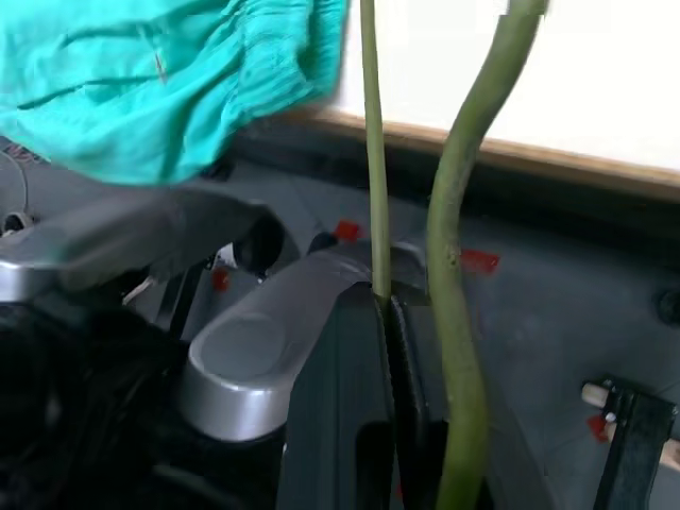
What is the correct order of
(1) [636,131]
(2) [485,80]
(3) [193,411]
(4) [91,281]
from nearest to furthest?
(2) [485,80] < (1) [636,131] < (3) [193,411] < (4) [91,281]

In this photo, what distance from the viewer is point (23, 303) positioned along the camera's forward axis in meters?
0.28

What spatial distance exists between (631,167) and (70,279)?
0.38 m

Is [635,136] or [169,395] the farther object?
[169,395]

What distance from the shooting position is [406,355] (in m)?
0.07

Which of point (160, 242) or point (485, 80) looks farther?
point (160, 242)

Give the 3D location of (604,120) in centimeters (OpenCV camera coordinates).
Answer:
(9.2, -4.6, 14.1)

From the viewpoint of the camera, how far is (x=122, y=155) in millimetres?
195

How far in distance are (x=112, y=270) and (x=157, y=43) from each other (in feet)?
0.85

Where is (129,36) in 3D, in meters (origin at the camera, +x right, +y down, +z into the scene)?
(-0.089, -0.095, 0.178)

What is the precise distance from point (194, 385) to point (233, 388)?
0.080 feet

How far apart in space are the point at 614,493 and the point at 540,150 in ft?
2.49

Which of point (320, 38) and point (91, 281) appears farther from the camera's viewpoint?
point (91, 281)

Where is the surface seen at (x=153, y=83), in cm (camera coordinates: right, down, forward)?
(-8.1, -7.7, 18.4)

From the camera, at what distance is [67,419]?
230 mm

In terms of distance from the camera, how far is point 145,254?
415mm

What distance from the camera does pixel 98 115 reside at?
0.19 metres

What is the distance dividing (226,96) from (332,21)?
0.178ft

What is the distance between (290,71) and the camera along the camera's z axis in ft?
0.55

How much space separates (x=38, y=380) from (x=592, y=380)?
0.90m

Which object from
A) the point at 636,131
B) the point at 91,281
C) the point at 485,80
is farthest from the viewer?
the point at 91,281

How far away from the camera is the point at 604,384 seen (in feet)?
2.50

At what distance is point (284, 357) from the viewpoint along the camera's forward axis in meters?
0.26
